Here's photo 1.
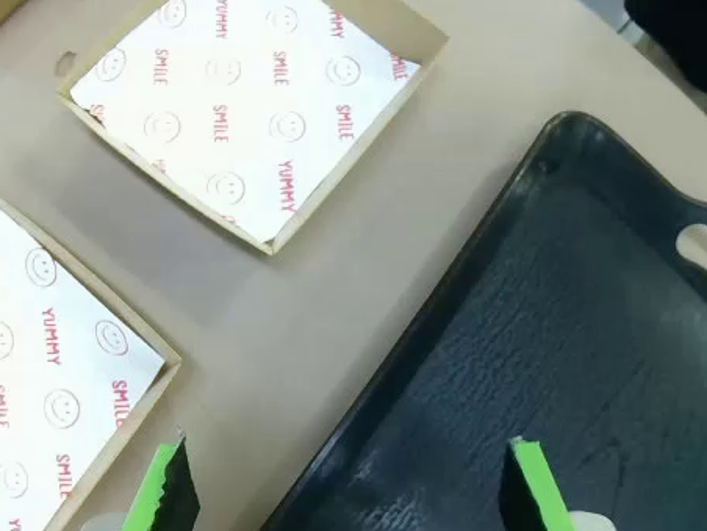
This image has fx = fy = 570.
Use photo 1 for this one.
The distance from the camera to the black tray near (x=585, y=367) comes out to 267 mm.
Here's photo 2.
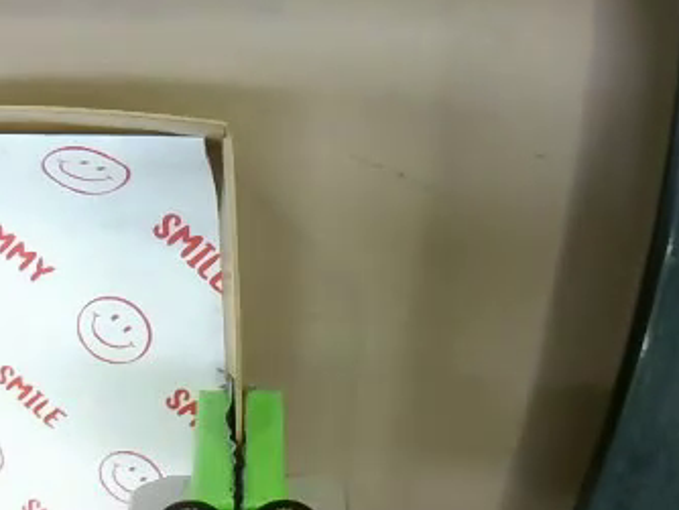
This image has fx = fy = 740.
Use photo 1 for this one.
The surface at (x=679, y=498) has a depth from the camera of 260 mm.
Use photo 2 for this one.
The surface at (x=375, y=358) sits 166 mm from the camera.
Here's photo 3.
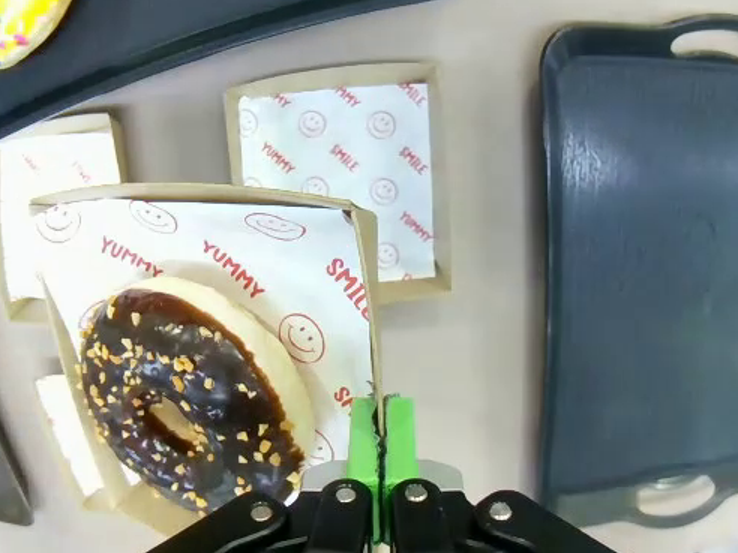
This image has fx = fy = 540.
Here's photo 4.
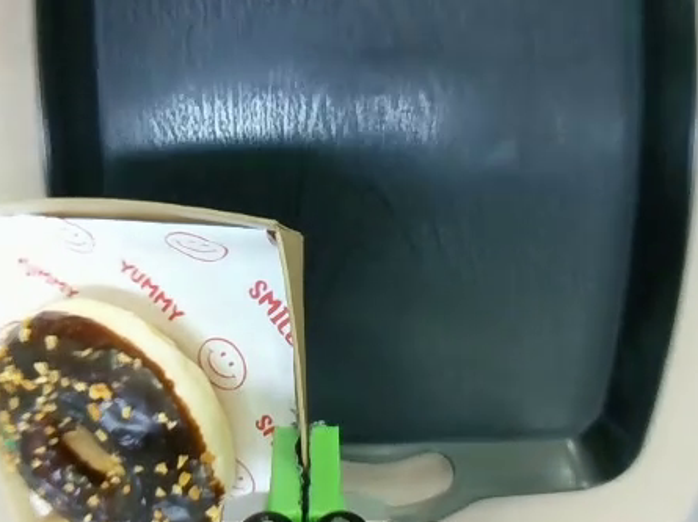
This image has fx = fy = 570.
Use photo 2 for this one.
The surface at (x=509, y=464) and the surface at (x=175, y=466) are 81 mm apart.
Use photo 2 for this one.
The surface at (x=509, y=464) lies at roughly 175 mm from the camera.
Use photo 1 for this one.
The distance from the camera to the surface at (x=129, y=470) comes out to 227 mm.
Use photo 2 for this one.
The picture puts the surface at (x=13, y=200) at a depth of 134 mm.
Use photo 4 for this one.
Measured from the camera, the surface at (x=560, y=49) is 232 mm away.
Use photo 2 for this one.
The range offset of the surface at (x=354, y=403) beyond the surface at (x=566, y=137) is 22 mm.
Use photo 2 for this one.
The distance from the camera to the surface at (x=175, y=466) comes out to 164 mm.
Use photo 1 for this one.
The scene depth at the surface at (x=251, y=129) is 268 mm.
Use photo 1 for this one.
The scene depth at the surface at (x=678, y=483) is 262 mm.
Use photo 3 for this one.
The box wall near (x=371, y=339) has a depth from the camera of 143 mm.
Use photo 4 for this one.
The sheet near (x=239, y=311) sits 140 mm from the camera.
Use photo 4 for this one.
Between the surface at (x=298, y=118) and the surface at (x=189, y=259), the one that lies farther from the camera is the surface at (x=298, y=118).
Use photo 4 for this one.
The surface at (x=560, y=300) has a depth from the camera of 266 mm.
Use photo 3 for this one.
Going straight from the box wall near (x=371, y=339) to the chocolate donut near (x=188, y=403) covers 59 mm.
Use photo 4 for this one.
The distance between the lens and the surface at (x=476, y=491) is 275 mm.
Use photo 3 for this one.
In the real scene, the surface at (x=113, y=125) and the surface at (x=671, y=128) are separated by 388 mm, point to point.
